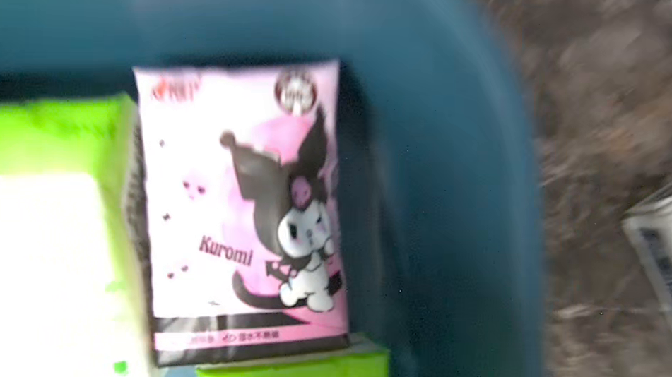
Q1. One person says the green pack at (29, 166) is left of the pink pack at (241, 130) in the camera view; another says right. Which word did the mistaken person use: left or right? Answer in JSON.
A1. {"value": "right"}

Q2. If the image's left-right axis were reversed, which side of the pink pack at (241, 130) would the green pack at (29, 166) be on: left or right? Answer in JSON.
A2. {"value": "right"}

